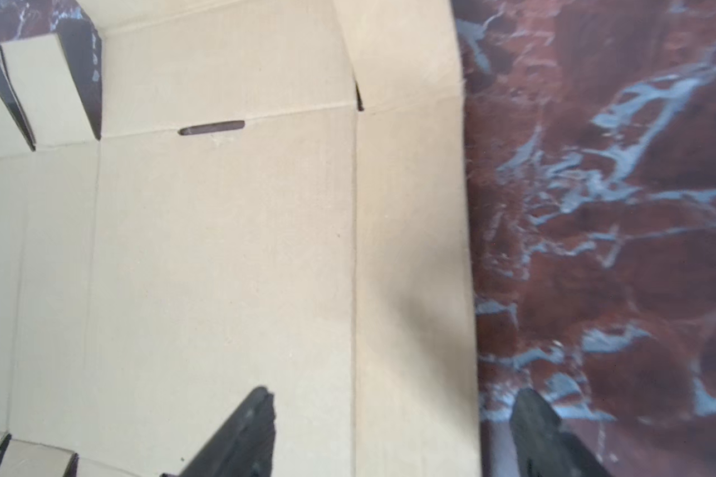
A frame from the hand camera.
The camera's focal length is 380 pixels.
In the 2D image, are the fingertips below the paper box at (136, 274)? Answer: Yes.
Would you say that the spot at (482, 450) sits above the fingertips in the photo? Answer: No.
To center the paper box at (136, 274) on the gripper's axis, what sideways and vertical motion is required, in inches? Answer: Move the gripper 4.8 inches left and 1.2 inches down.
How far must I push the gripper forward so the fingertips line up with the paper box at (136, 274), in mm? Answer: Around 88 millimetres forward.
